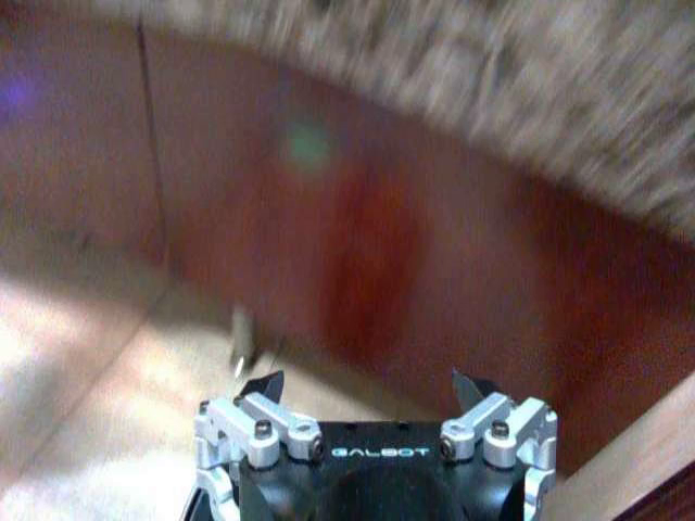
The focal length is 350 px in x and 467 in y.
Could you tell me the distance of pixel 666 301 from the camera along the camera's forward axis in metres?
0.399

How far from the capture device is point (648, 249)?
378mm

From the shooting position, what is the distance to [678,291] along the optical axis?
0.391 metres

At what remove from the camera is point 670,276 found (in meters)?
0.386

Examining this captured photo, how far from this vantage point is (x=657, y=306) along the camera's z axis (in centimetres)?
40.3
